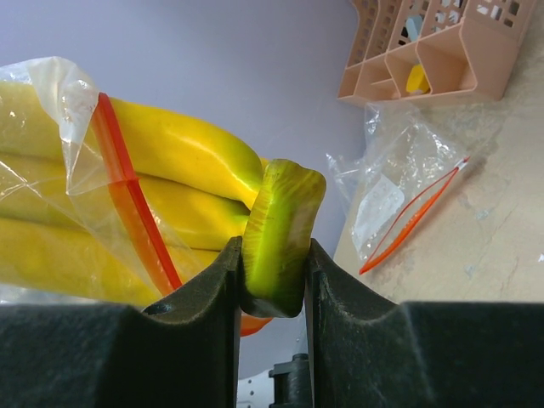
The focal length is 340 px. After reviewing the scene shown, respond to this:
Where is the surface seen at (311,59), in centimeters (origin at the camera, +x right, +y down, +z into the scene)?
(6.9, -30.2, 67.5)

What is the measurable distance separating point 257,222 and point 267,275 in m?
0.019

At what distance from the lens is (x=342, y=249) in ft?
2.323

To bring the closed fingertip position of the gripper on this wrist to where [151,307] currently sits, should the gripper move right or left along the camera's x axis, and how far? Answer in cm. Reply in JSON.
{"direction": "left", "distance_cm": 2.7}

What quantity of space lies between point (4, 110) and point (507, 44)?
0.491m

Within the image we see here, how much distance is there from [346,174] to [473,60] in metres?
0.257

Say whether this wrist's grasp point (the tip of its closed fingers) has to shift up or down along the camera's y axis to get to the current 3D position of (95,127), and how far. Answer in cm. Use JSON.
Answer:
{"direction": "up", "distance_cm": 5.5}

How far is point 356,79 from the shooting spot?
0.674 metres

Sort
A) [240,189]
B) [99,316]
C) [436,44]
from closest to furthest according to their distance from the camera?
[99,316]
[240,189]
[436,44]

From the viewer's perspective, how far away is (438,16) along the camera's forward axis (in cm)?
46.1

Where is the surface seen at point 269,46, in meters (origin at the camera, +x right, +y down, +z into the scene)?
(-0.015, -0.319, 0.652)

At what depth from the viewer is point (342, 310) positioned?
6.9 cm

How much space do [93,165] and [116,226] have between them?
0.031 metres

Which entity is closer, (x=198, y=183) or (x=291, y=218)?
(x=291, y=218)

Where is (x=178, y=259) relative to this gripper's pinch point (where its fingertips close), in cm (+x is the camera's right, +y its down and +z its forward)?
(-4.8, 1.0, 1.7)

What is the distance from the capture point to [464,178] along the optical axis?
437mm

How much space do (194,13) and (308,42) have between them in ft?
0.736

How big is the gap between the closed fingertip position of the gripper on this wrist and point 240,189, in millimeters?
29

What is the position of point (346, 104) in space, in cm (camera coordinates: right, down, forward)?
(14.6, -22.2, 71.0)

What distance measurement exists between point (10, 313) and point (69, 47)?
0.699 metres

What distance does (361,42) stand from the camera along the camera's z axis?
2.189ft

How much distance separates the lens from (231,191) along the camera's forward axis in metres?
0.157

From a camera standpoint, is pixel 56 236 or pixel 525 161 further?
pixel 525 161

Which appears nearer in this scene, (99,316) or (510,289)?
(99,316)

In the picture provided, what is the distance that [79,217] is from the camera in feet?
0.519

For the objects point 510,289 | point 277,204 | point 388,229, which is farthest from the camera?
point 388,229

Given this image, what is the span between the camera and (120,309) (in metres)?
0.035
